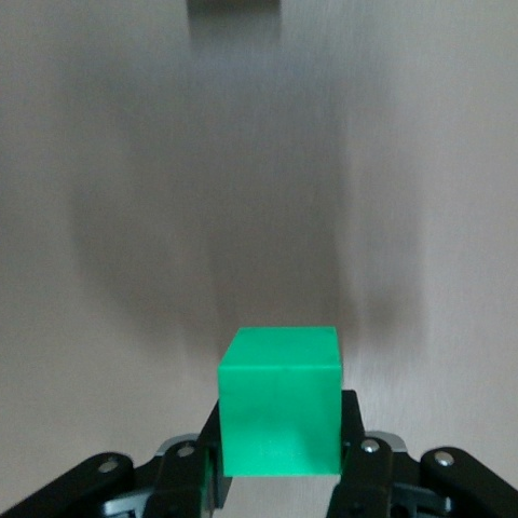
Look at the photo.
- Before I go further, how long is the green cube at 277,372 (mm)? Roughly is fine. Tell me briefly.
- I'd say 49 mm.
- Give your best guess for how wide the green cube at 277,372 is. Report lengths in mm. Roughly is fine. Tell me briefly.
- roughly 34 mm
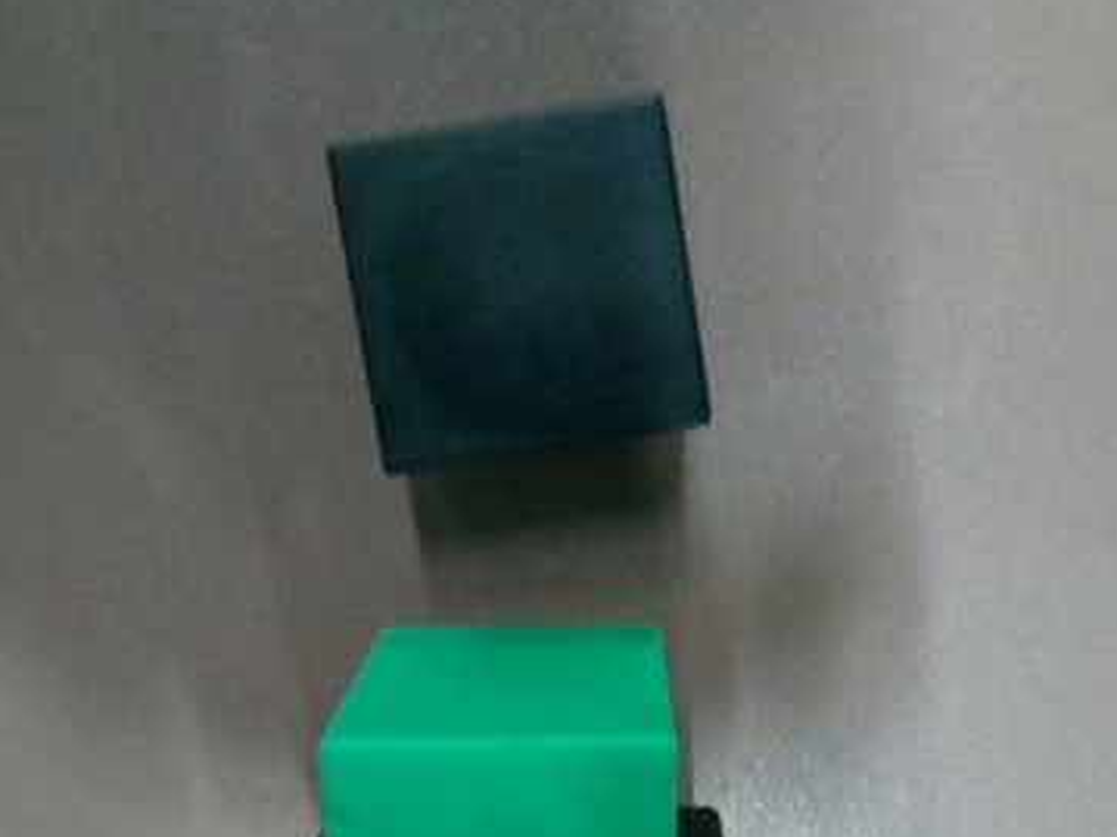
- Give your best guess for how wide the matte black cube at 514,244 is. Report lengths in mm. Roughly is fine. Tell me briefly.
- roughly 35 mm
